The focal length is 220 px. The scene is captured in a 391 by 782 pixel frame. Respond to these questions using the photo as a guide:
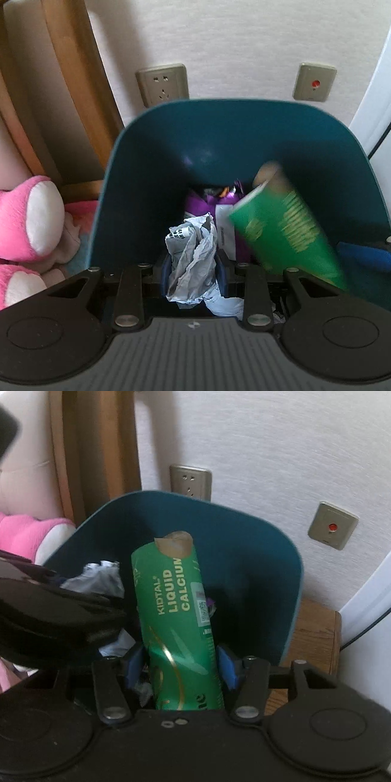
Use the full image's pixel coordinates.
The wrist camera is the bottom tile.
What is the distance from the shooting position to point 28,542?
0.338 meters

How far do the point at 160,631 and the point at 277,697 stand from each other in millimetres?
360

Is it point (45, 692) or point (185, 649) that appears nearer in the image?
point (45, 692)

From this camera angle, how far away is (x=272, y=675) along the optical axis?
86 mm

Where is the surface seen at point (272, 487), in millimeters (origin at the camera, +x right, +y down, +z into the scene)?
(134, -170, 347)

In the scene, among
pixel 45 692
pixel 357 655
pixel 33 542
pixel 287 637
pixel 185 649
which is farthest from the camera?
pixel 357 655

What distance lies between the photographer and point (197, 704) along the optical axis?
4.28 inches

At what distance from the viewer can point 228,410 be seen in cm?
26.1

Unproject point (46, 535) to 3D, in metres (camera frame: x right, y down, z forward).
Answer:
(-0.281, -0.102, 0.353)

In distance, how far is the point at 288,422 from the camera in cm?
24.5

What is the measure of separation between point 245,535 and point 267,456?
180mm

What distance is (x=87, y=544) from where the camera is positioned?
212 millimetres

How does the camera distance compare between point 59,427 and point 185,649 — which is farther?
point 59,427

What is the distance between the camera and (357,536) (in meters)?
0.342

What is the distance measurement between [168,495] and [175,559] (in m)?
0.145

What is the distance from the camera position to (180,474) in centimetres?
38.2

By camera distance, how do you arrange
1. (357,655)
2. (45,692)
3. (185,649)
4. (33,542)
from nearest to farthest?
(45,692) → (185,649) → (33,542) → (357,655)

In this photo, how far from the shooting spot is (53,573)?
146 mm

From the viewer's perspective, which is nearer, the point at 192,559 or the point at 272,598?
the point at 192,559

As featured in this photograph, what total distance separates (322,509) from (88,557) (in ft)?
1.225

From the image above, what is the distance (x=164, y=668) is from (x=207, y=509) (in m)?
0.178

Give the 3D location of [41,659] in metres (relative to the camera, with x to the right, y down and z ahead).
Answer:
(-0.064, 0.030, 0.074)

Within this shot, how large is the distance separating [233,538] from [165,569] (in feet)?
0.474
